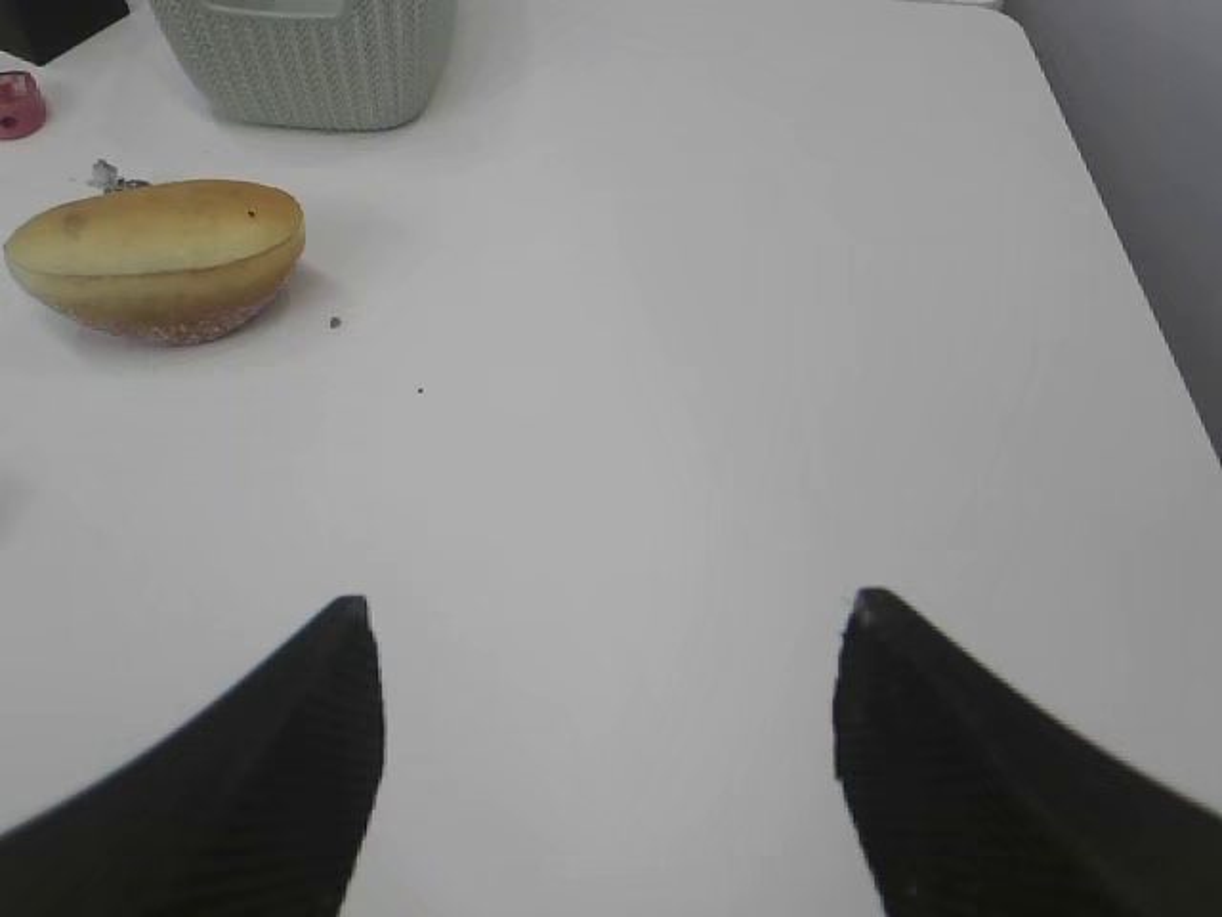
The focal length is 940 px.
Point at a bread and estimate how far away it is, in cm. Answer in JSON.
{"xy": [176, 262], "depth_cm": 38.7}
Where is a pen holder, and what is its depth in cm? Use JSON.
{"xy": [333, 65], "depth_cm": 48.3}
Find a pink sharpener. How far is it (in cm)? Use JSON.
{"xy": [23, 109], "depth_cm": 50.0}
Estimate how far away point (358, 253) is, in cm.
47.0
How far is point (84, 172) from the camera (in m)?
0.493
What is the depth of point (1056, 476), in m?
0.411
